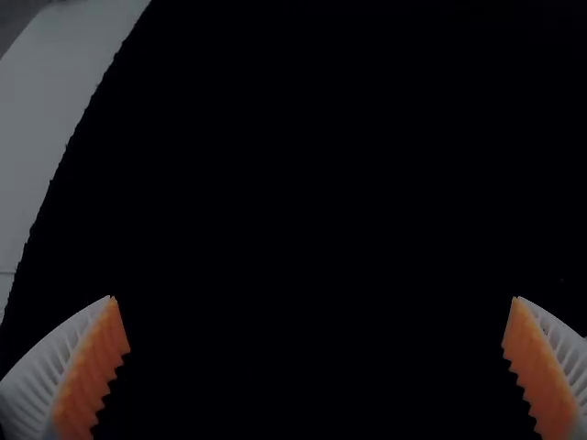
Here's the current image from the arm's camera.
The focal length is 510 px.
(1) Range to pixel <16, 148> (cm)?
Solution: Approximately 35.4 cm.
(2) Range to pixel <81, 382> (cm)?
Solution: Approximately 9.8 cm.
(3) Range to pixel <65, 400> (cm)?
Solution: Approximately 8.9 cm.
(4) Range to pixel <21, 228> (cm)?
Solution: Approximately 30.2 cm.
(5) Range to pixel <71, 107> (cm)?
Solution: Approximately 38.3 cm.
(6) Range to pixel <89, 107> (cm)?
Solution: Approximately 36.0 cm.
